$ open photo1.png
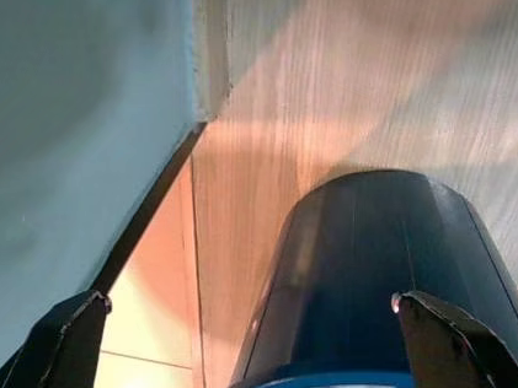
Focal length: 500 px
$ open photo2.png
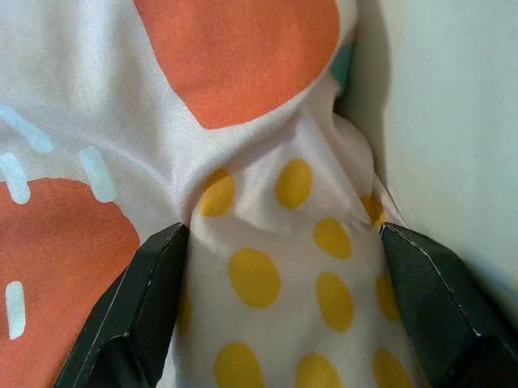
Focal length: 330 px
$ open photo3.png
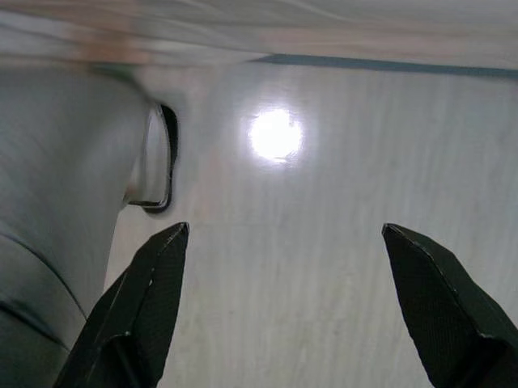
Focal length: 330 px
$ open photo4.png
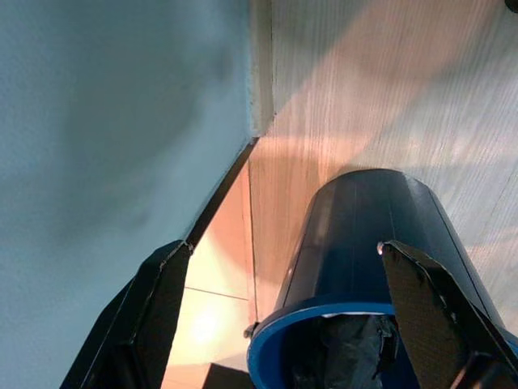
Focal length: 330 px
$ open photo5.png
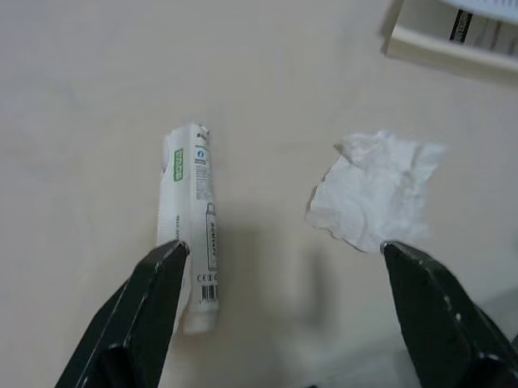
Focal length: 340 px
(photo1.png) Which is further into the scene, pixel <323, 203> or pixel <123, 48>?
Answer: Pixel <323, 203>
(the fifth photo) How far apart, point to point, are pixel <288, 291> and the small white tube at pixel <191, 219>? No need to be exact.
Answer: Approx. 0.09 m
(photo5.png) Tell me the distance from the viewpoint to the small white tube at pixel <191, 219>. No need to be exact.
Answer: Approx. 0.24 m
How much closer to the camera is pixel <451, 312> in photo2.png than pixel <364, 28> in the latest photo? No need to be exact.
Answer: 0.25 m
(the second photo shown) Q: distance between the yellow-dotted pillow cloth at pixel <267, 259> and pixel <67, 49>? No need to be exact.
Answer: Approx. 0.09 m
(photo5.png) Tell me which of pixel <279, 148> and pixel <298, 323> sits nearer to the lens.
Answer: Pixel <298, 323>
